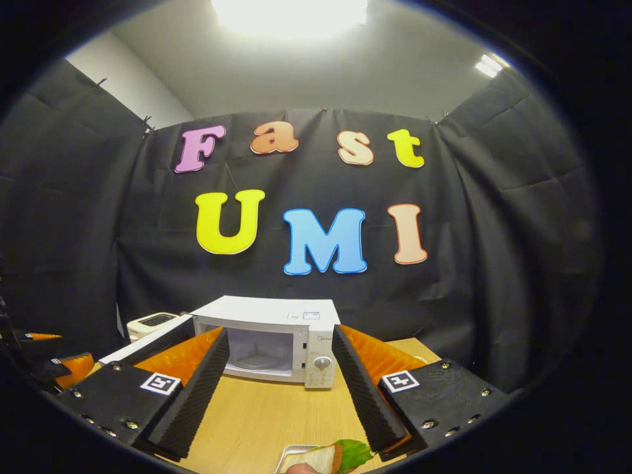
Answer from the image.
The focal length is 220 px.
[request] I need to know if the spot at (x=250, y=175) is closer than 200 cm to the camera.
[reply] yes
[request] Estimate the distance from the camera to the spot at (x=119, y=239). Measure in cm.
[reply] 73.8
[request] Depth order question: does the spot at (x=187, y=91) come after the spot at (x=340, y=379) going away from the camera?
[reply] yes
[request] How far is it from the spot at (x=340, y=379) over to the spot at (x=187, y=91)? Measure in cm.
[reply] 289.0
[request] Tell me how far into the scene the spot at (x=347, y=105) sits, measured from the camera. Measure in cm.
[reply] 198.1
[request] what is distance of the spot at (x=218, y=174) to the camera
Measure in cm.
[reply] 87.9
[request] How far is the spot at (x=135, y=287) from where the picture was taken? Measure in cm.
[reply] 71.9
